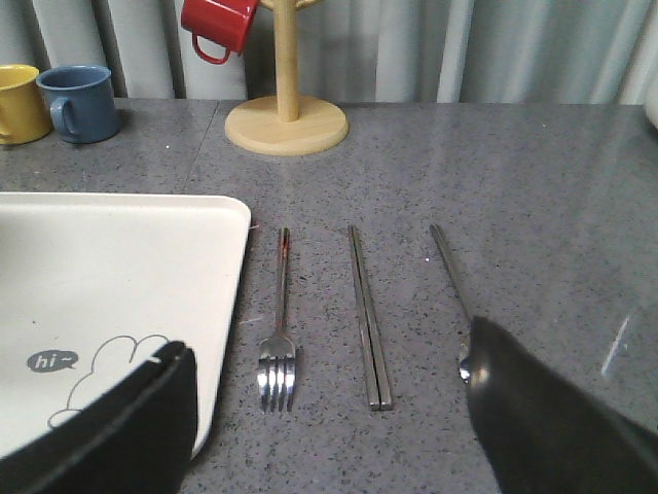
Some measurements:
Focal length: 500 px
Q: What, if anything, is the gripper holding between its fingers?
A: The gripper is not holding anything between its fingers.
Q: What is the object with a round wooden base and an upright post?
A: It is a wooden mug stand.
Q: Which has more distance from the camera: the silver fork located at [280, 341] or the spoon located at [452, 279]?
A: The spoon.
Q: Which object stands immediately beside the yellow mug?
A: The blue mug.
